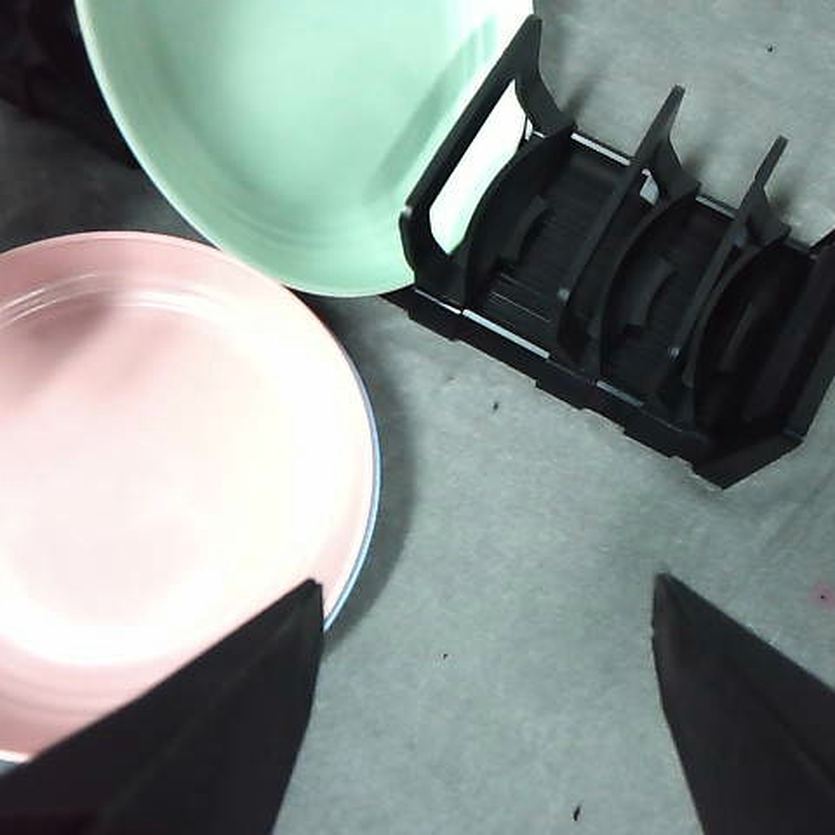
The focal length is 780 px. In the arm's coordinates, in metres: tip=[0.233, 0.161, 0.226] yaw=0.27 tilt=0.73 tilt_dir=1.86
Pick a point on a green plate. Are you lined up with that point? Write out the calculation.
Green plate: at (293, 133)
Spot straight below the gripper: (490, 666)
Gap right in the image ~ -0.079 m
Gap up in the image ~ 0.194 m
Image right, in the arm's axes = (cos(yaw), sin(yaw)) = (cos(0.27), sin(0.27)) = (0.964, 0.267)
Image up, in the arm's axes = (-sin(yaw), cos(yaw)) = (-0.267, 0.964)
Move = gap right * image right + gap up * image up = -0.079 * (0.964, 0.267) + 0.194 * (-0.267, 0.964) = (-0.128, 0.166) m
Goal = tip + move = (0.233, 0.161) + (-0.128, 0.166) = (0.105, 0.327) m
Distance to move = sqrt((-0.128)**2 + 0.166**2) = 0.210 m
Lined up (within 0.02 m)? 0.210 >= 0.02, so no
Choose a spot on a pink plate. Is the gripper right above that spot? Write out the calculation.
Pink plate: at (126, 503)
Spot straight below the gripper: (490, 666)
Gap right in the image ~ -0.149 m
Gap up in the image ~ 0.061 m
Image right, in the arm's axes = (cos(yaw), sin(yaw)) = (cos(0.27), sin(0.27)) = (0.964, 0.267)
Image up, in the arm's axes = (-sin(yaw), cos(yaw)) = (-0.267, 0.964)
Move = gap right * image right + gap up * image up = -0.149 * (0.964, 0.267) + 0.061 * (-0.267, 0.964) = (-0.160, 0.019) m
Goal = tip + move = (0.233, 0.161) + (-0.160, 0.019) = (0.073, 0.180) m
Distance to move = sqrt((-0.160)**2 + 0.019**2) = 0.161 m
Lined up (within 0.02 m)? 0.161 >= 0.02, so no
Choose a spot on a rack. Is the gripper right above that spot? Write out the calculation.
Rack: at (663, 313)
Spot straight below the gripper: (490, 666)
Gap right in the image ~ 0.075 m
Gap up in the image ~ 0.150 m
Image right, in the arm's axes = (cos(yaw), sin(yaw)) = (cos(0.27), sin(0.27)) = (0.964, 0.267)
Image up, in the arm's axes = (-sin(yaw), cos(yaw)) = (-0.267, 0.964)
Move = gap right * image right + gap up * image up = 0.075 * (0.964, 0.267) + 0.150 * (-0.267, 0.964) = (0.032, 0.165) m
Goal = tip + move = (0.233, 0.161) + (0.032, 0.165) = (0.265, 0.326) m
Distance to move = sqrt(0.032**2 + 0.165**2) = 0.168 m
Lined up (within 0.02 m)? 0.168 >= 0.02, so no
